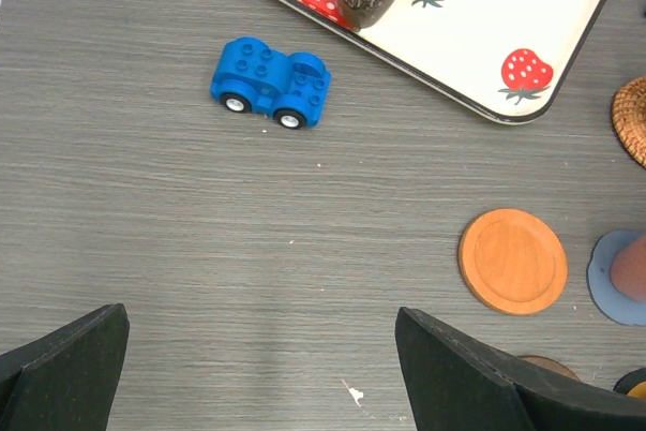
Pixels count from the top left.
How far should the hand move laterally to line up with the blue coaster at (624, 310)? right 295 mm
How far should the hand move laterally to line up with the blue toy car at (270, 83)? right 5 mm
How far in front of the tool tip does the blue coaster at (624, 310) sit along the gripper's axis, ignoring sideways offset? 126 mm
How far past the fingertips, in the pointing direction, is the blue toy car at (270, 83)? 264 mm
